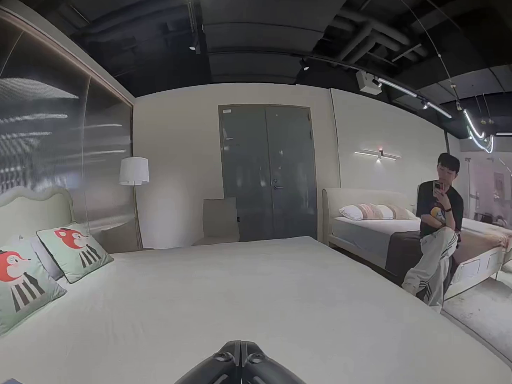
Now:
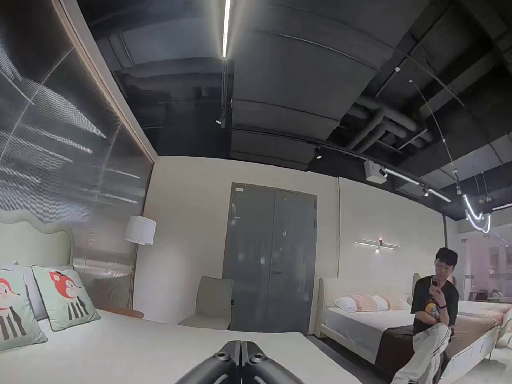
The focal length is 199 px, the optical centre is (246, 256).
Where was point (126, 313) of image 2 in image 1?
[138, 249]
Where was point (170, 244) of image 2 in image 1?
[166, 181]
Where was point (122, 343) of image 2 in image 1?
[138, 271]
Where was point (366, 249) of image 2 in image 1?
[366, 159]
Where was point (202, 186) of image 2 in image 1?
[187, 115]
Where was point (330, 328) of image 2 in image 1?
[338, 237]
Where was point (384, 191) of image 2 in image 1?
[380, 102]
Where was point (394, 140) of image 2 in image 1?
[387, 52]
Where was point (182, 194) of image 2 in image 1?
[168, 128]
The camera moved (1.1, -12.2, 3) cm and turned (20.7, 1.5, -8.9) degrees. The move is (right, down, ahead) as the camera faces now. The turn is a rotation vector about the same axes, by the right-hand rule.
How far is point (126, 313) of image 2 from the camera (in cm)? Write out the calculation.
Match in image 1: (138, 249)
Lens distortion: too large to triangulate
Depth by eye ≈ 175.4 cm
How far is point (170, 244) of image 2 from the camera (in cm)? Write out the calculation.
Match in image 1: (166, 181)
Lens distortion: too large to triangulate
Depth by eye ≈ 287.0 cm
